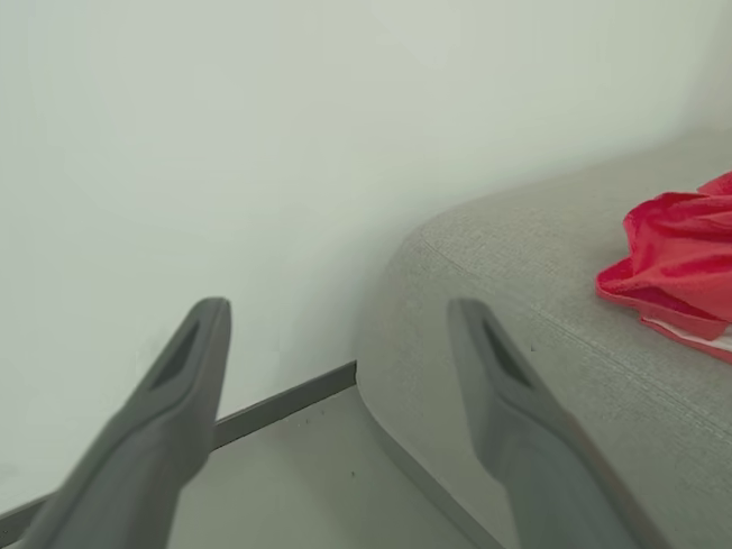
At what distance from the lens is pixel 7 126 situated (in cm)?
37.5

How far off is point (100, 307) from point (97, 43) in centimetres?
23.5

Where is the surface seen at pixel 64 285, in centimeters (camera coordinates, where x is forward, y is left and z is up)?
(46.7, 25.9, -1.0)

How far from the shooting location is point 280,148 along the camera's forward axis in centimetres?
53.0

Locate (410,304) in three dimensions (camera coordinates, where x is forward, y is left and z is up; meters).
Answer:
(0.544, -0.043, -0.030)

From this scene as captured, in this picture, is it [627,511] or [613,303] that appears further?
[613,303]

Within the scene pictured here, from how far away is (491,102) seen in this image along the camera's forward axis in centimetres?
69.0

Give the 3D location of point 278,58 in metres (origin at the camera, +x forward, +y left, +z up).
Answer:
(0.477, 0.077, 0.191)

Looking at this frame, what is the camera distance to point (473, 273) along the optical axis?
1.637 feet

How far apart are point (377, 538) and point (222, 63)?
20.48 inches

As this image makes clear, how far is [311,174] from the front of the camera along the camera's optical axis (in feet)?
1.871

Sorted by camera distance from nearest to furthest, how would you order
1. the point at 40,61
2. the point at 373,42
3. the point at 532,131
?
the point at 40,61 → the point at 373,42 → the point at 532,131

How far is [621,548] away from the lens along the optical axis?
2.52 inches

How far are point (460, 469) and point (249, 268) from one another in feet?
0.946

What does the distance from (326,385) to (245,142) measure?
0.404m

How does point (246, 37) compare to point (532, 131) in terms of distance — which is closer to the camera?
point (246, 37)

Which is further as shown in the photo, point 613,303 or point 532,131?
point 532,131

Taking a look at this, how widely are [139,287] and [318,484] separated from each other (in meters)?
0.328

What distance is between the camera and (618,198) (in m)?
0.584

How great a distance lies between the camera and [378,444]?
29.06 inches

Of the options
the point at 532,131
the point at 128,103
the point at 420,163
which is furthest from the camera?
the point at 532,131

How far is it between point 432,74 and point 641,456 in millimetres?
423

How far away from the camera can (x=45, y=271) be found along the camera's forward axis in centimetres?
44.8
